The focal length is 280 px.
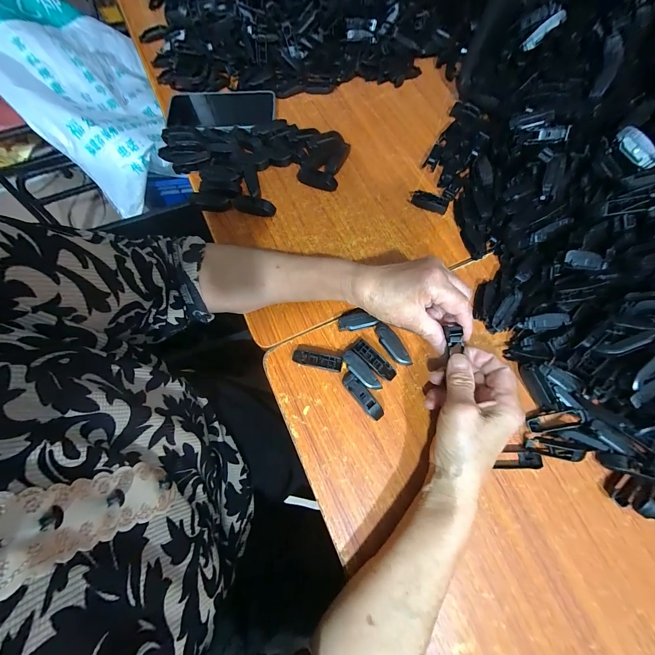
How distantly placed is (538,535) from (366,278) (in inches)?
12.20

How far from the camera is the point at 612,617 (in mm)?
265

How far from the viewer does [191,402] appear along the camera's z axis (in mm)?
298

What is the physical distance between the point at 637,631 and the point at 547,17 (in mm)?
698

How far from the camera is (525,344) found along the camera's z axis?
1.042 ft

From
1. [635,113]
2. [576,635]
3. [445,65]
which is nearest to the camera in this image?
[576,635]

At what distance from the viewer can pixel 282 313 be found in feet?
1.140

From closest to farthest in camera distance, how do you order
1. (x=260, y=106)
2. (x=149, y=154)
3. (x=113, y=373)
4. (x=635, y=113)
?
(x=113, y=373) < (x=635, y=113) < (x=260, y=106) < (x=149, y=154)

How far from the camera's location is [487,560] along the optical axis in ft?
0.906

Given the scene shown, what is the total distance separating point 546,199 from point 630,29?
21.8 centimetres

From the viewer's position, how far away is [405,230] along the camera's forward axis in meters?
0.385

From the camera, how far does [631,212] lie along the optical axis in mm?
288

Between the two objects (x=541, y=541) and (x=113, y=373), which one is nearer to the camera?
(x=113, y=373)

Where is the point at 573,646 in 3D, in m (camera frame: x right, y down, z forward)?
(0.224, 0.291, 0.257)

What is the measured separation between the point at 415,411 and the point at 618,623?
0.850 feet

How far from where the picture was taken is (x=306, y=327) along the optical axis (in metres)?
0.344

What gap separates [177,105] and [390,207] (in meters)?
0.363

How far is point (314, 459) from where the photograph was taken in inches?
11.79

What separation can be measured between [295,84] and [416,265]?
1.315 ft

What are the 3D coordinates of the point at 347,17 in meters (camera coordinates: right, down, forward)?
(0.032, -0.499, 0.454)

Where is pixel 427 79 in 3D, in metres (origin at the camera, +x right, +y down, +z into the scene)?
(0.168, -0.418, 0.474)

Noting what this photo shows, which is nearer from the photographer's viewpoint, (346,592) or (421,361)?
(346,592)
